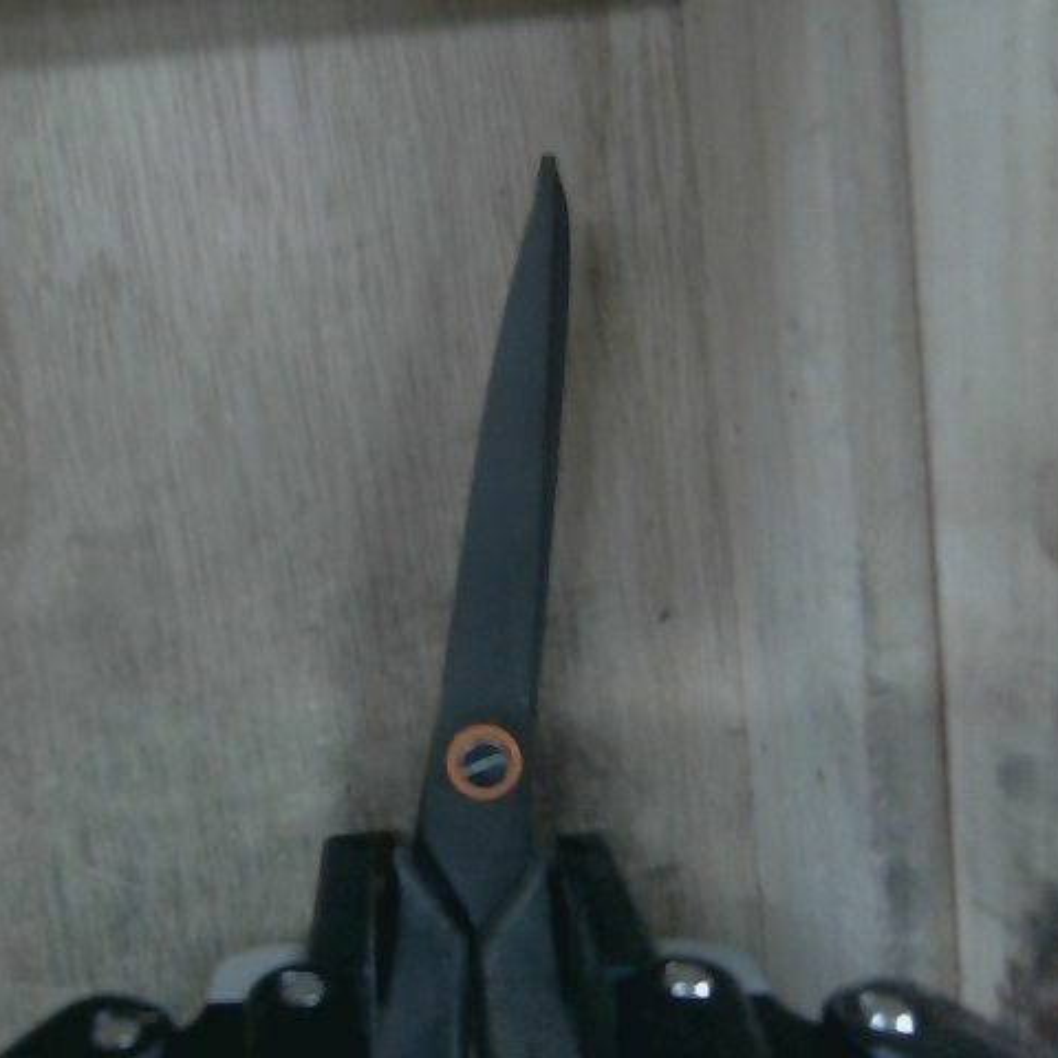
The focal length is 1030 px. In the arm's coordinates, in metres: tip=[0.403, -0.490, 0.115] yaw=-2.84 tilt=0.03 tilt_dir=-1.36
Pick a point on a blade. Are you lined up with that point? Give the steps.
Blade: at (516, 486)
Spot straight below the gripper: (463, 897)
Gap right in the picture ≈ 0.007 m
Gap up in the picture ≈ 0.066 m
Picture right, in the arm's axes = (cos(yaw), sin(yaw)) = (cos(-2.84), sin(-2.84)) = (-0.955, -0.297)
Picture up, in the arm's axes = (-sin(yaw), cos(yaw)) = (0.297, -0.955)
Move = gap right × picture right + gap up × picture up = 0.007 × (-0.955, -0.297) + 0.066 × (0.297, -0.955) = (0.013, -0.065) m
New position = tip + move = (0.403, -0.490) + (0.013, -0.065) = (0.416, -0.555) m
Length of the move = √(0.013² + (-0.065)²) = 0.066 m
Lined up (within 0.02 m)? 0.066 ≥ 0.02, so no
